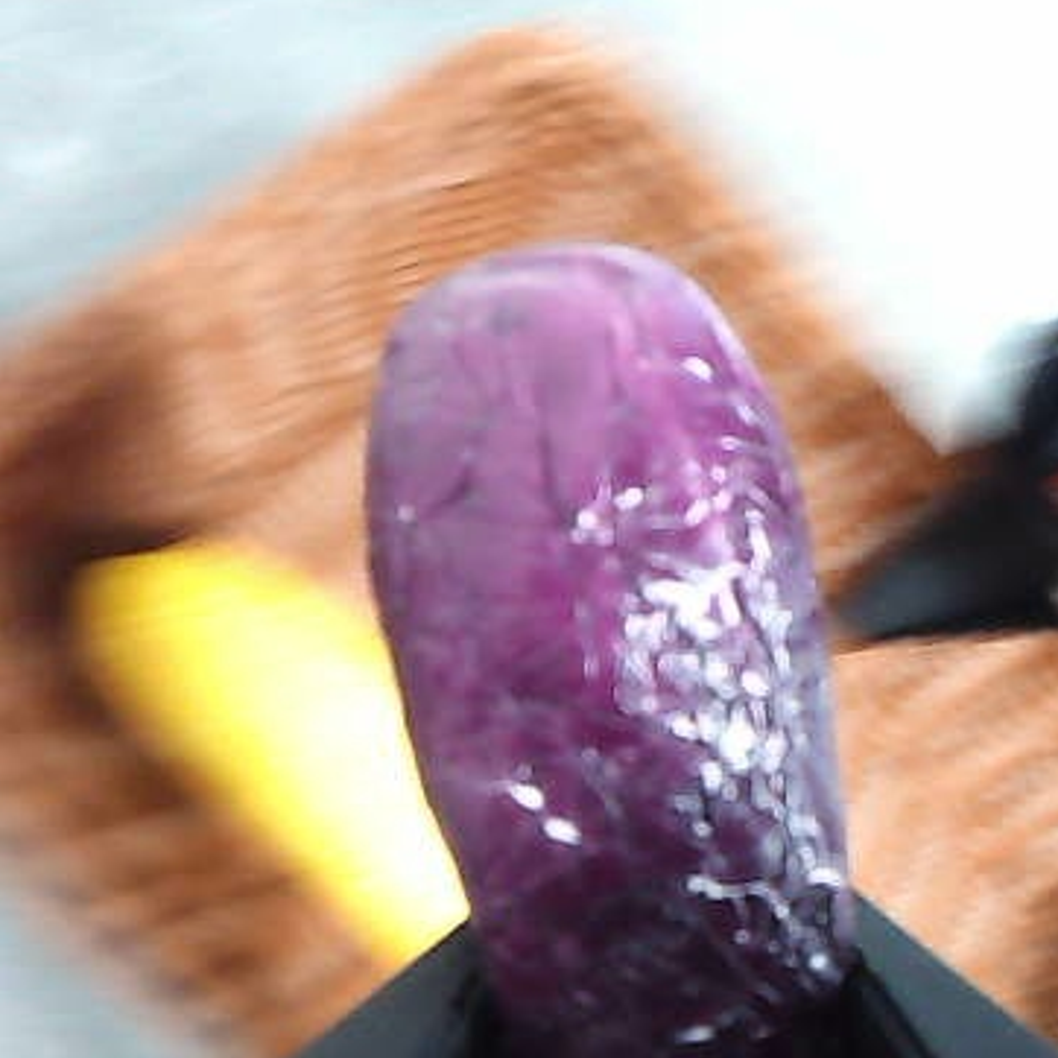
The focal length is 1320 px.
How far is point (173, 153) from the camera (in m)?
0.404
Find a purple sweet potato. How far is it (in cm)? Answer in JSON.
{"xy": [588, 530], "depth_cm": 8.9}
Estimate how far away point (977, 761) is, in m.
0.385
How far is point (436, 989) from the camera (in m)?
0.106
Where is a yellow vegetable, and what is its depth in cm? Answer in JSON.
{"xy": [238, 670], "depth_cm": 28.9}
